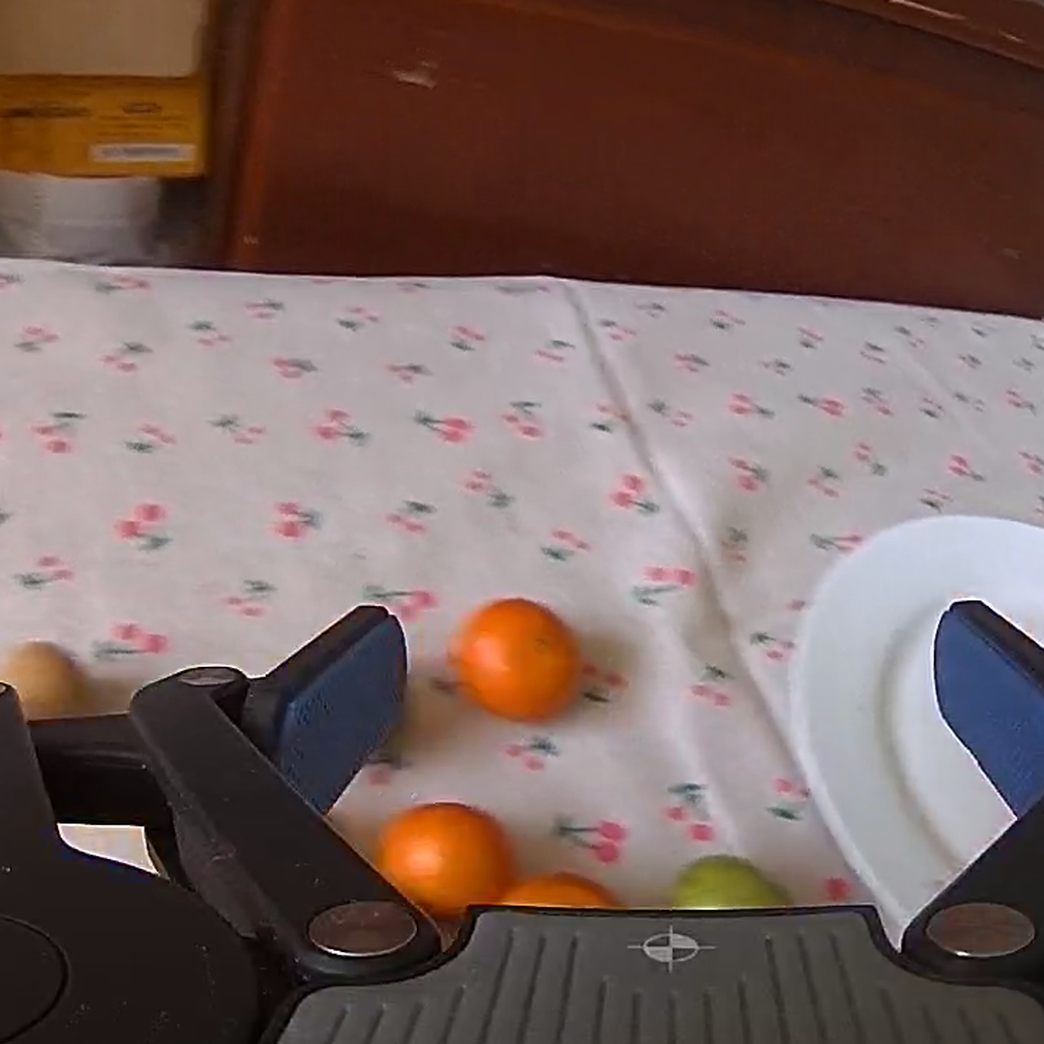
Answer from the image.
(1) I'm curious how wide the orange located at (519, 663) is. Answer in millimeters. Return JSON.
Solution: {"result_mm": 34}
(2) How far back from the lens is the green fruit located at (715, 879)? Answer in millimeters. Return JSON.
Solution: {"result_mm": 226}
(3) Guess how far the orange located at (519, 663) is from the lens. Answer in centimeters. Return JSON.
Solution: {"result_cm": 25.7}
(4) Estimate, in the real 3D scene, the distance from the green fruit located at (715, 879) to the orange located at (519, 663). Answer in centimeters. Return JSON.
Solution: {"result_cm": 7.3}
